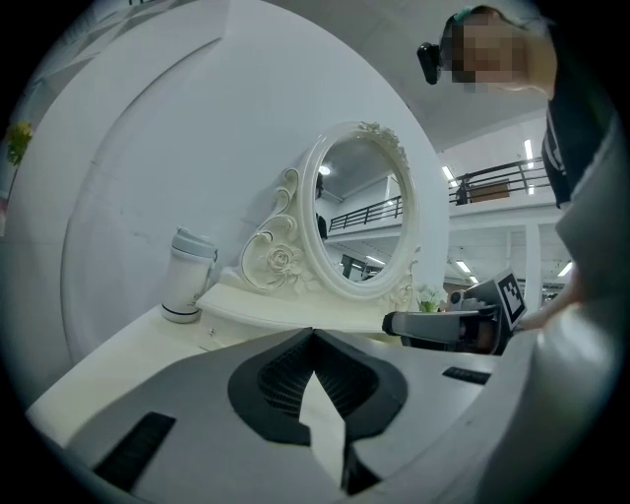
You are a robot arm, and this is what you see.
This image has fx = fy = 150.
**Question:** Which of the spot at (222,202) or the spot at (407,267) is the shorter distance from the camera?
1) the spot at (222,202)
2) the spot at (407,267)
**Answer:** 1)

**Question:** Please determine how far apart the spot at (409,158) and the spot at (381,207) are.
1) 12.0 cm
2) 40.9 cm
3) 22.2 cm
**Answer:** 2)

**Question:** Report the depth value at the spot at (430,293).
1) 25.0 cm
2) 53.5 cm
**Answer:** 2)

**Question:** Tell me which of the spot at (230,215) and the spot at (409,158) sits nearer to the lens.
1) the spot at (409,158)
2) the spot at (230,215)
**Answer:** 2)

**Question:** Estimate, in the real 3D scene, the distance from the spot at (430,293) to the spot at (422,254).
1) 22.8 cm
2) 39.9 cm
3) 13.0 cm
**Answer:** 1)

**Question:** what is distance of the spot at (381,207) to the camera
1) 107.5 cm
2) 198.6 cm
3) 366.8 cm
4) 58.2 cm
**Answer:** 4)

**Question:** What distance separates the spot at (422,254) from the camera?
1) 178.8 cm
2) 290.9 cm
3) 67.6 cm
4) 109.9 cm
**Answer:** 3)

